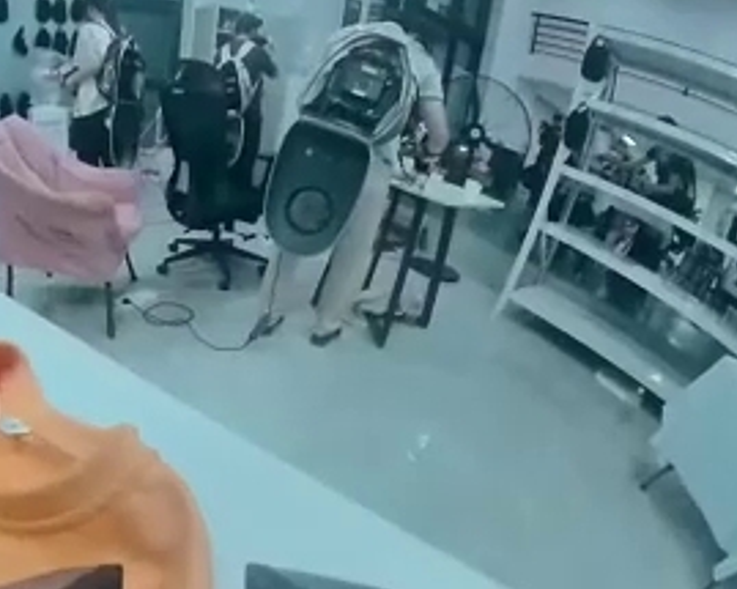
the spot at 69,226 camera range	1.24 m
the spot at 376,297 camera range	2.37 m
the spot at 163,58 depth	3.59 m
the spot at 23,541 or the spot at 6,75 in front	the spot at 23,541
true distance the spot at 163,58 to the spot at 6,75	1.50 m
